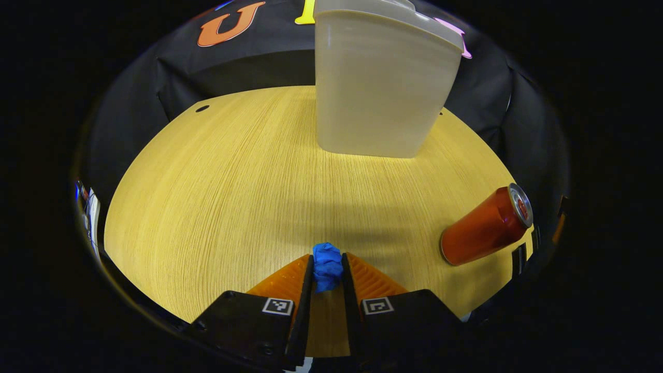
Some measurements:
> what is distance of the pale garbage bin at (380,85) to the camera
In inches, please. Return JSON.
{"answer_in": 5.8}
> what is distance of the wooden table at (217,197) to the camera
In inches, please. Return JSON.
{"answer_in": 7.3}
> what is distance of pixel (319,151) to the camera
In inches, please. Return JSON.
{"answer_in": 9.8}
> what is distance of pixel (401,158) to the camera
In inches, please. Return JSON.
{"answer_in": 10.1}
> what is distance of pixel (232,81) to the camera
In inches, please. Return JSON.
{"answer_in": 15.4}
> what is distance of pixel (411,239) to the camera
In inches, please. Return JSON.
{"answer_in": 6.6}
> What is the depth value of pixel (435,239)? In inches, please. Return JSON.
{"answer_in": 6.6}
> distance the wooden table at (217,197) and the pale garbage bin at (380,85)
In inches, please. Return JSON.
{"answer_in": 10.2}
